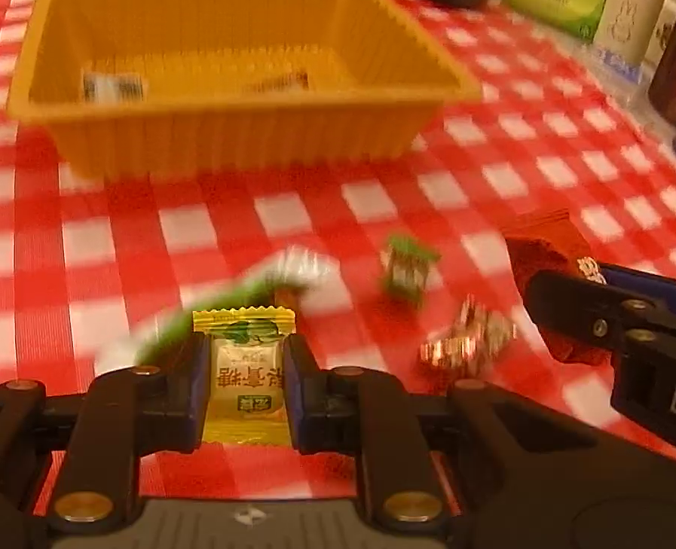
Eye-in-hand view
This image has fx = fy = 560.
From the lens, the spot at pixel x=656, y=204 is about 0.412 m away.
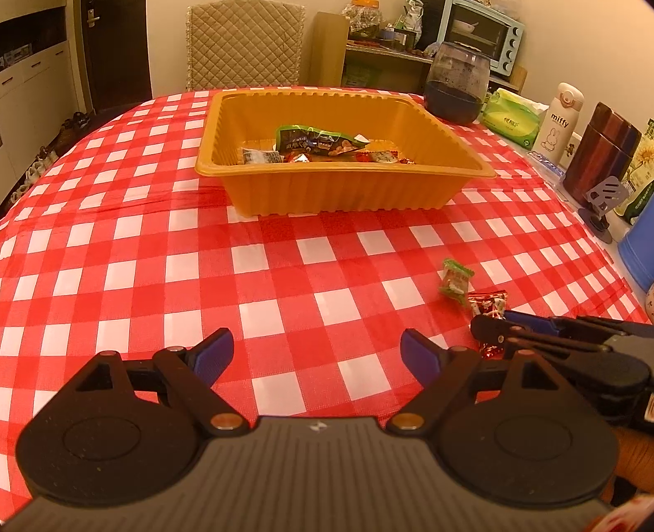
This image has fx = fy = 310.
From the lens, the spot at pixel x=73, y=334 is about 0.171 m away.
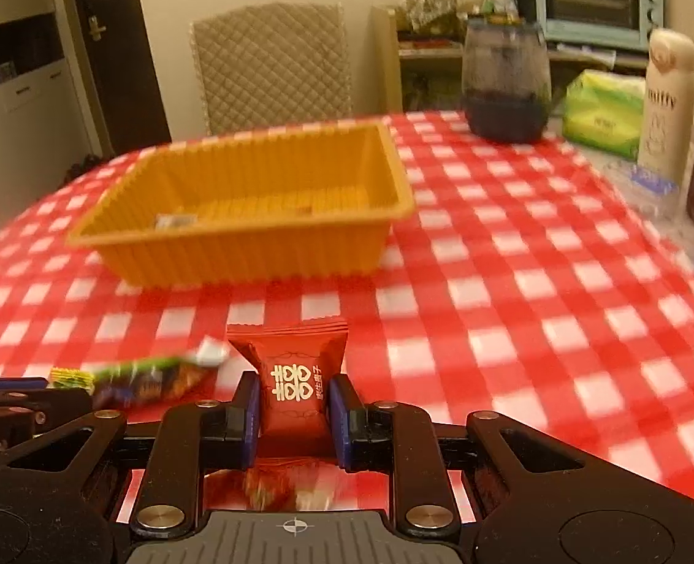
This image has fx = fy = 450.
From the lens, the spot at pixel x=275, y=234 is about 0.330 m away.
